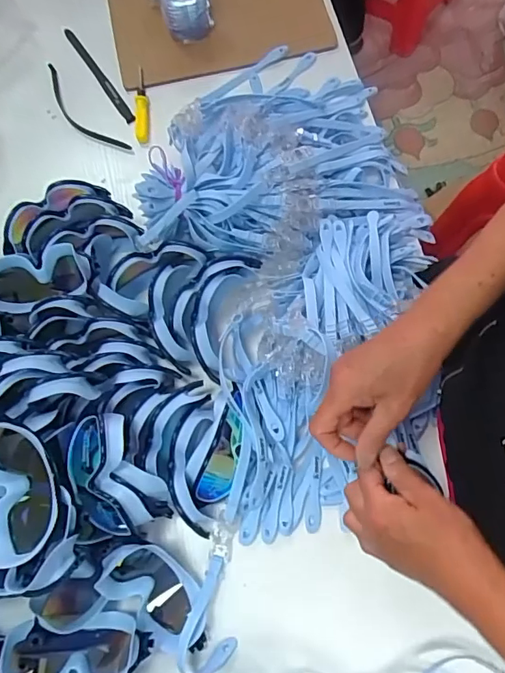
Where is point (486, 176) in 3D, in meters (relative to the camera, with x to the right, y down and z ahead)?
(0.365, -0.250, 0.759)

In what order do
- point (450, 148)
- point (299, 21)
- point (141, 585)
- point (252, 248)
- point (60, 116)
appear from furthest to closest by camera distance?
point (450, 148)
point (299, 21)
point (60, 116)
point (252, 248)
point (141, 585)

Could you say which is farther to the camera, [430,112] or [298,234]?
[430,112]

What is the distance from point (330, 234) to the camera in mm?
636

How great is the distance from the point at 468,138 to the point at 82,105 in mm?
1369

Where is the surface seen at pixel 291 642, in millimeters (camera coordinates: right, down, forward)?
(43, 328, 540)

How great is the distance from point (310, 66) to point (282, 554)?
698 mm

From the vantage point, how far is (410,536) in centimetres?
37.7

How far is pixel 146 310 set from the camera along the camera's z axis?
61.3 cm

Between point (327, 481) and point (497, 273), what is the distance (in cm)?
30.6

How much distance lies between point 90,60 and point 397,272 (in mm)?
598

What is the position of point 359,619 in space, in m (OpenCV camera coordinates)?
(0.117, 0.308, 0.545)

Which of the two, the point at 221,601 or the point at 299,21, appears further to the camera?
the point at 299,21

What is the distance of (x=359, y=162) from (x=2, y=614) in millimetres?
695

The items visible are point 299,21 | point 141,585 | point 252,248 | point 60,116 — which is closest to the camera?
point 141,585

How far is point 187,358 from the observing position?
60.4 centimetres

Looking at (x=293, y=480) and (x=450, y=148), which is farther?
(x=450, y=148)

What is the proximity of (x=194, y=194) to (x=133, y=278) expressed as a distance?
5.41 inches

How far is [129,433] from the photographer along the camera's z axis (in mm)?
563

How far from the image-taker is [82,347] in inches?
23.74

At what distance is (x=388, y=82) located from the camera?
1749mm

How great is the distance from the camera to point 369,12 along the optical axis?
1.656 meters

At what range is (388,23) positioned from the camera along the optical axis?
1.670 metres
